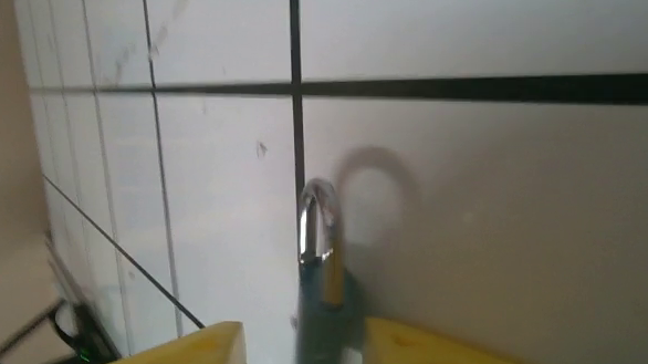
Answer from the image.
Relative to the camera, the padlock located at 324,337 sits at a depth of eleven centimetres.
